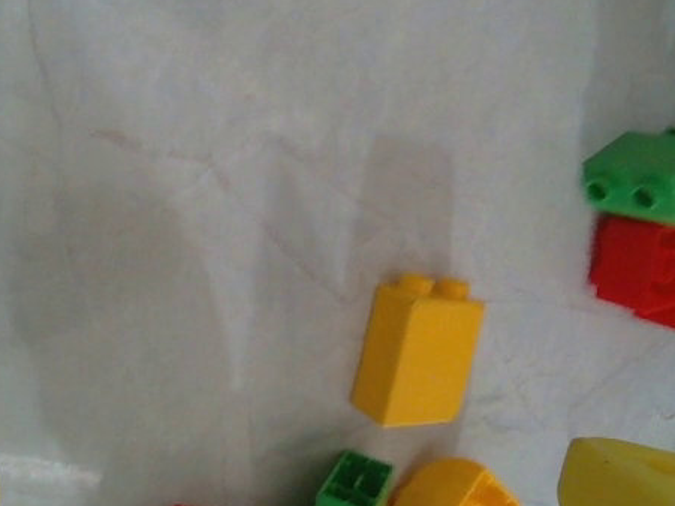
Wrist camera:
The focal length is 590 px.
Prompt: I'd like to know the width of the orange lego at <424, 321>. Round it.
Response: 3 cm

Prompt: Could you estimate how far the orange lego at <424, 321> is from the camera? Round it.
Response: 16 cm

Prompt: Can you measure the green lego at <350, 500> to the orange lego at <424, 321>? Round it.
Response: 5 cm

